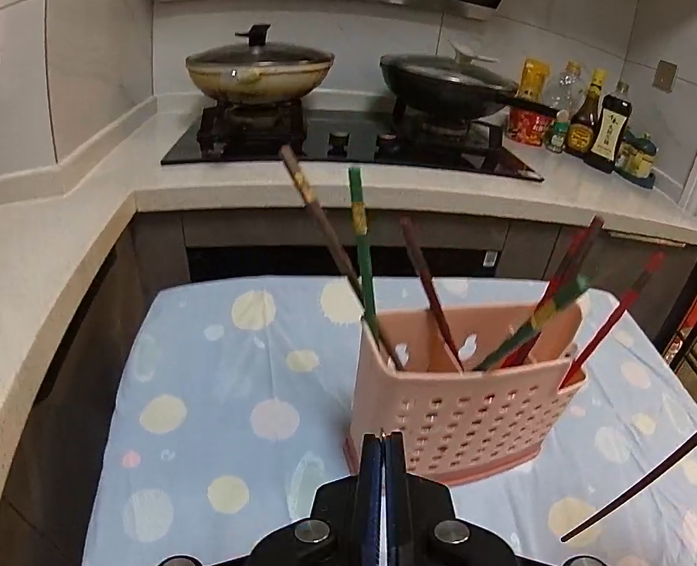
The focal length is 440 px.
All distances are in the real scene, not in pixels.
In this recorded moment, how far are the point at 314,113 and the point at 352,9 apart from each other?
1.060ft

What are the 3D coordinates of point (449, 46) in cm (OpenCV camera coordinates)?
(27.3, -69.0, 109.5)

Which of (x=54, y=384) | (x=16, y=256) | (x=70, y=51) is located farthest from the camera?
(x=70, y=51)

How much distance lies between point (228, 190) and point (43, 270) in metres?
0.319

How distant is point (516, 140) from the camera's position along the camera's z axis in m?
1.118

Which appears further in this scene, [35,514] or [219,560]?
[35,514]

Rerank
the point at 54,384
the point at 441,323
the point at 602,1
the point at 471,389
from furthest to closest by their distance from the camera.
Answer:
the point at 602,1, the point at 54,384, the point at 441,323, the point at 471,389

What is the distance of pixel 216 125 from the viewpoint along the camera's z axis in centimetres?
86.2

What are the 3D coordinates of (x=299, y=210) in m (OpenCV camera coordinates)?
(-0.082, -0.121, 0.717)

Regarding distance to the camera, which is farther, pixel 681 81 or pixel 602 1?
pixel 602 1

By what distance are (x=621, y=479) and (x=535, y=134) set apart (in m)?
1.002

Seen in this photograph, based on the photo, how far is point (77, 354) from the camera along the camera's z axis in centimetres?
46.2

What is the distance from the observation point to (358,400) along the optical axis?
310mm

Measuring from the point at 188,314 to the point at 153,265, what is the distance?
1.045 ft

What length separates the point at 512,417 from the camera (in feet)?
0.960

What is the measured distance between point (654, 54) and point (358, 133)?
1000 mm

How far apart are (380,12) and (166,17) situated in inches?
22.86

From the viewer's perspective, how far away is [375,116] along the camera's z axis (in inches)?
43.43

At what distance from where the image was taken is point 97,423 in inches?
19.75

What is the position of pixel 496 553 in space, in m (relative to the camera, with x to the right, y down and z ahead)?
(0.026, 0.047, 0.063)

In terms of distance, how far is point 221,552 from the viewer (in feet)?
0.874

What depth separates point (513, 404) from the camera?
0.281m

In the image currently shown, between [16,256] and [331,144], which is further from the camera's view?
[331,144]
